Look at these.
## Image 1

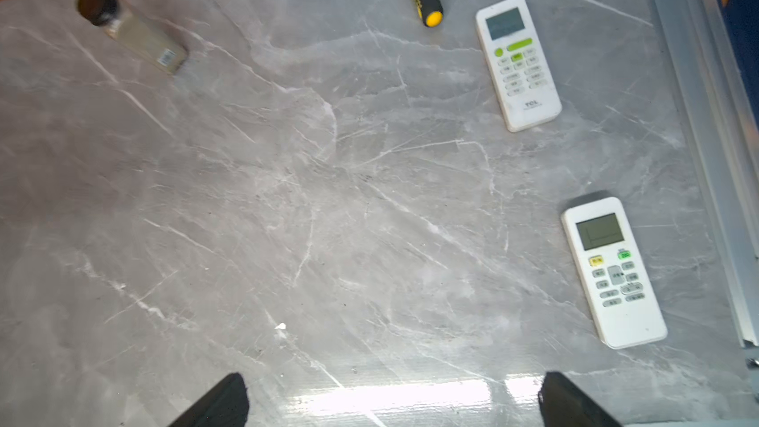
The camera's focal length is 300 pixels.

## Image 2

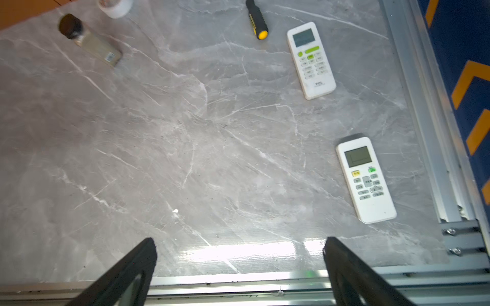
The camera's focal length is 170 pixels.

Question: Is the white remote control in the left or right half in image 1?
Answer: right

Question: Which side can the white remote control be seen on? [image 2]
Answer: right

